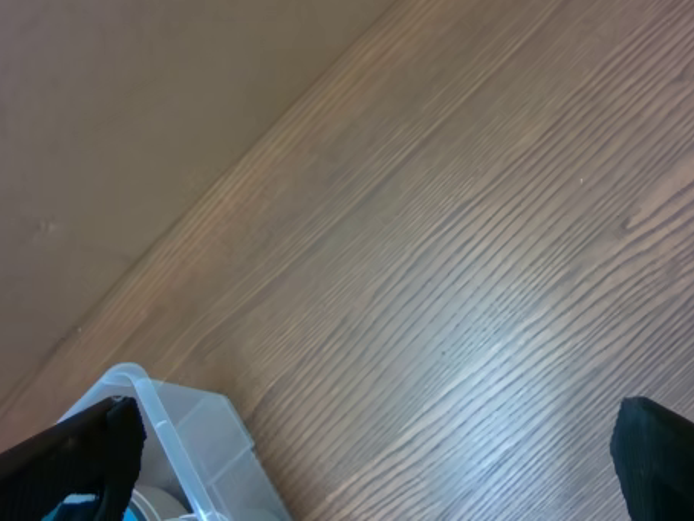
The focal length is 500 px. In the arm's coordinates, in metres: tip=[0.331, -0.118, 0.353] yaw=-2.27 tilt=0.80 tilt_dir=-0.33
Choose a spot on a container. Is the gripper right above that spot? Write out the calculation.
Container: pixel (199, 465)
Going straight down, the gripper lands at: (521, 408)
Offset right in the picture ≈ -0.235 m
Offset up in the picture ≈ -0.044 m
Picture right, in the arm's axes = (cos(yaw), sin(yaw)) = (cos(-2.27), sin(-2.27)) = (-0.644, -0.765)
Picture up, in the arm's axes = (-sin(yaw), cos(yaw)) = (0.765, -0.644)
Move = offset right * picture right + offset up * picture up = -0.235 * (-0.644, -0.765) + (-0.044) * (0.765, -0.644) = (0.118, 0.208) m
Goal = tip + move = (0.331, -0.118) + (0.118, 0.208) = (0.449, 0.090) m
Length of the move = sqrt(0.118^2 + 0.208^2) = 0.239 m
Lined up (within 0.02 m)? 0.239 >= 0.02, so no
